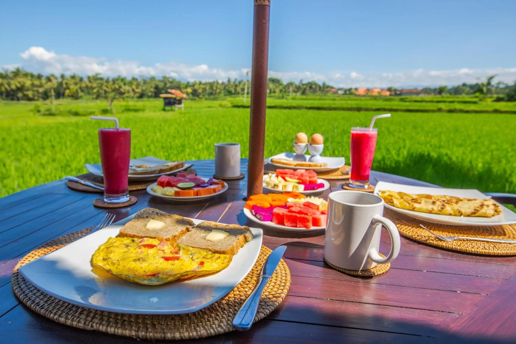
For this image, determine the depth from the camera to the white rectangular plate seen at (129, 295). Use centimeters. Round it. Close to 39 centimeters.
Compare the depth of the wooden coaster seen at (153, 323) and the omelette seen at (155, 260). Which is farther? The omelette lies farther out.
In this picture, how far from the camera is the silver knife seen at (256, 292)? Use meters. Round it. 0.41 meters.
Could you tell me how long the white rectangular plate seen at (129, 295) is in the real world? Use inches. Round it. I'd put the white rectangular plate seen at (129, 295) at 10 inches.
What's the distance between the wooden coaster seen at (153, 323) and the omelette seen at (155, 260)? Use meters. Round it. That's roughly 0.09 meters.
